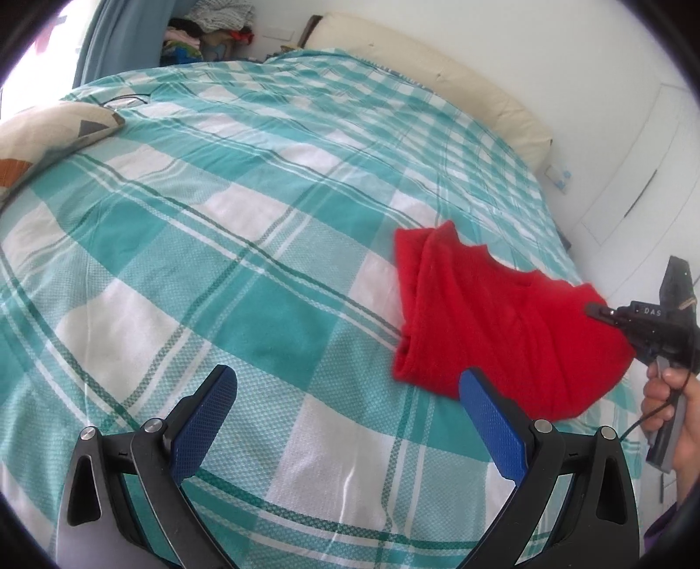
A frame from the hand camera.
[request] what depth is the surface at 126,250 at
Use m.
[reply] 0.170 m
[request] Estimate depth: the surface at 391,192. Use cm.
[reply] 38.8 cm
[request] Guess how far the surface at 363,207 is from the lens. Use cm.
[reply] 32.9 cm
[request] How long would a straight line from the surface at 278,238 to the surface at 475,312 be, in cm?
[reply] 21.8 cm
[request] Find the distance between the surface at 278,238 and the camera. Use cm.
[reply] 24.6 cm
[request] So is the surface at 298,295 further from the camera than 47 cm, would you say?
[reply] no
